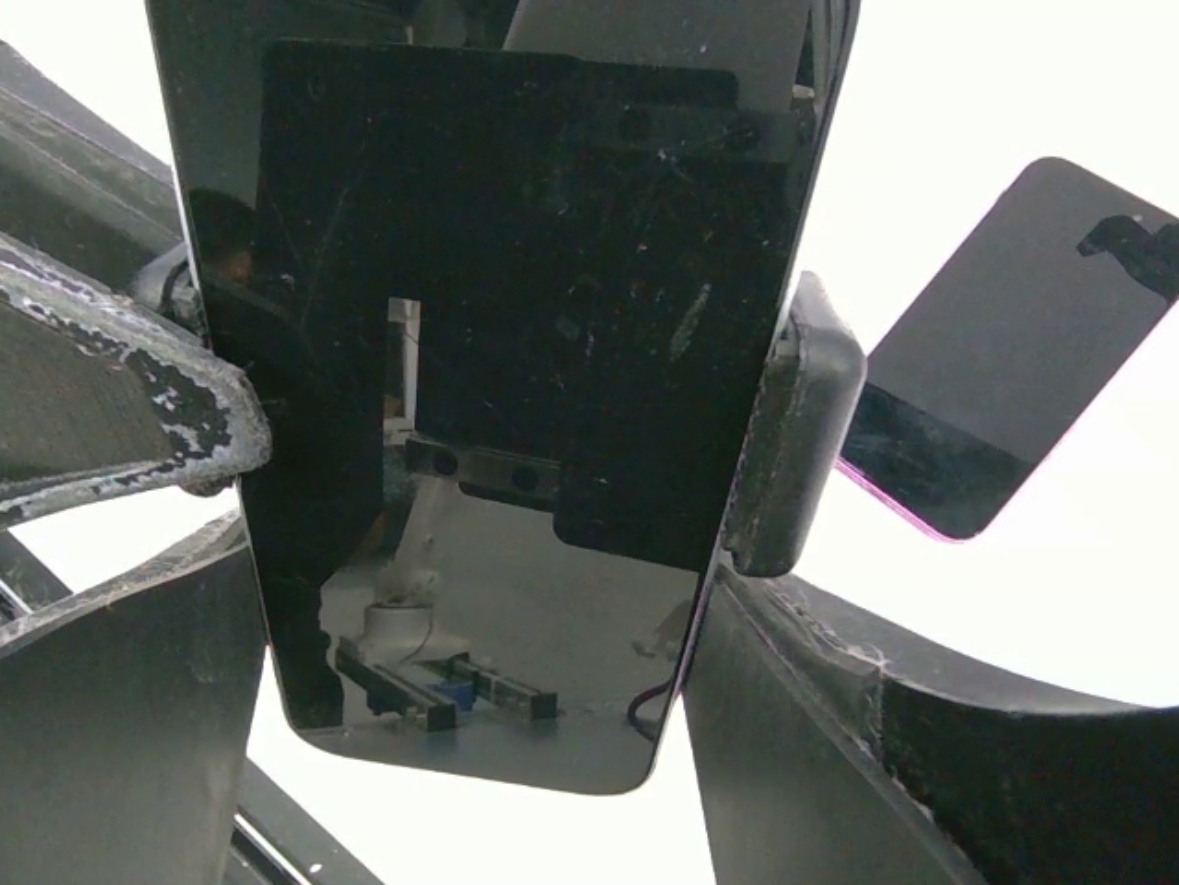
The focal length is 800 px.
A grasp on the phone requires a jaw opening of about 70 mm.
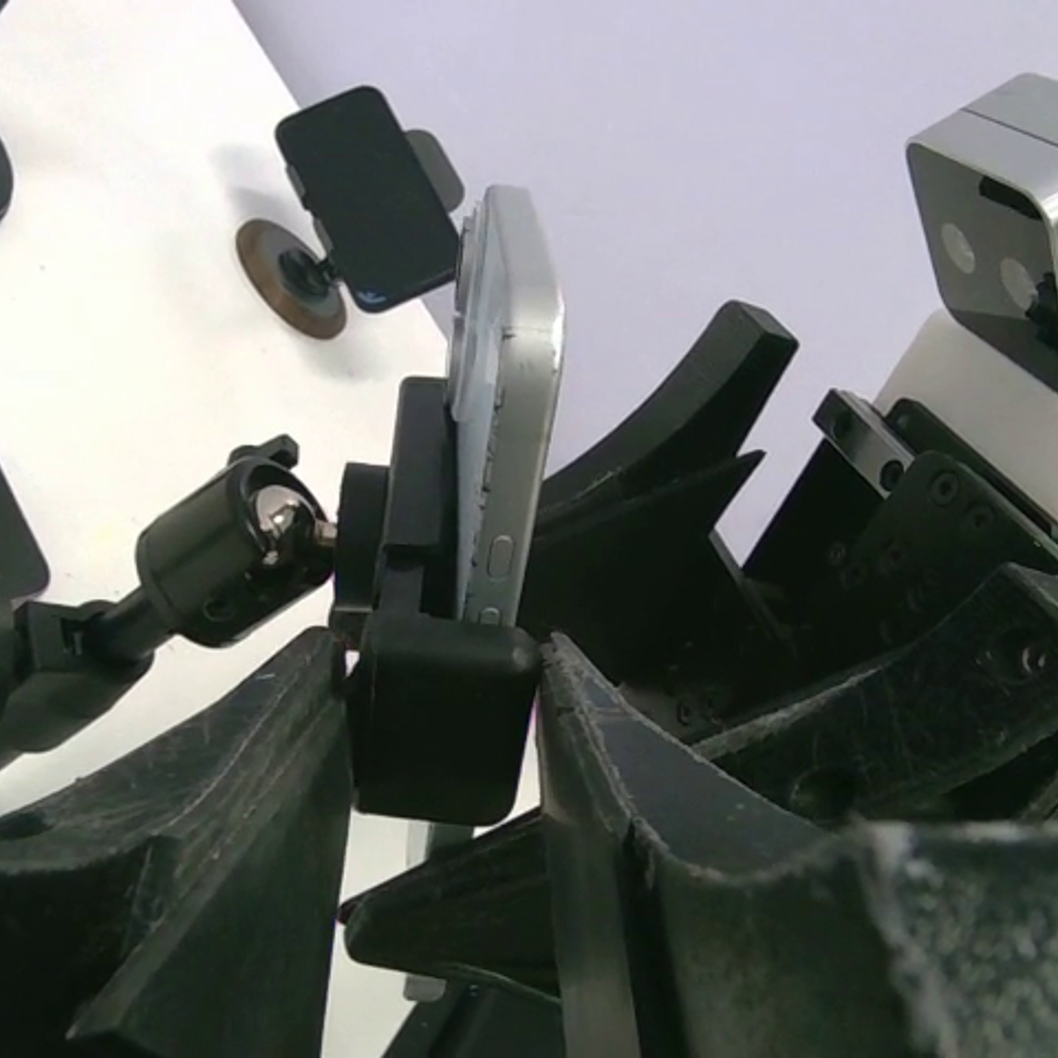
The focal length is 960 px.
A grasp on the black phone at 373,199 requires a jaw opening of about 72 mm.
